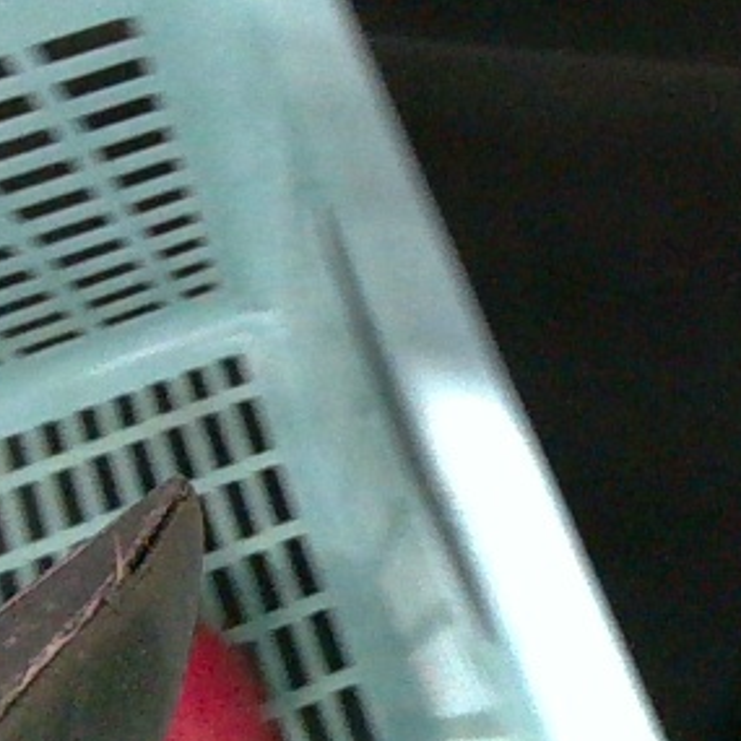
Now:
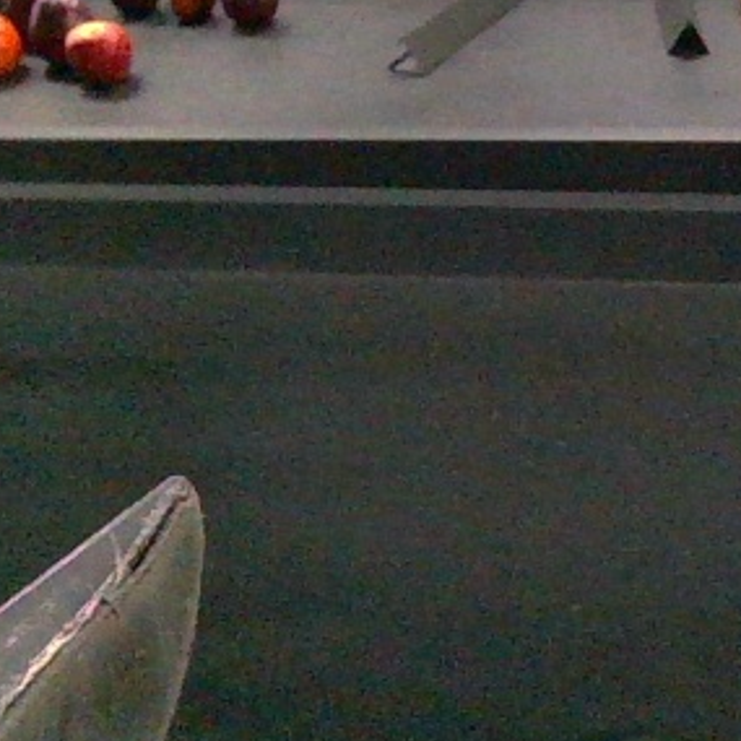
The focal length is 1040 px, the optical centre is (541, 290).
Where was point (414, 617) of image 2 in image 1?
hidden
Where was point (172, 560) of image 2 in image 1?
on the gripper
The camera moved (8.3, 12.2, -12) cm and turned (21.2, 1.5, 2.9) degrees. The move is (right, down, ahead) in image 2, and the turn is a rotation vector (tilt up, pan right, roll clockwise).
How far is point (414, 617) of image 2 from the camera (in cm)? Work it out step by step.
In image 1: hidden, so can't triangulate
Estimated depth ≈ 57.8 cm
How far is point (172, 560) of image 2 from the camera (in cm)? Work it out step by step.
In image 1: it moves with the camera, so can't triangulate
Estimated depth ≈ 9.1 cm
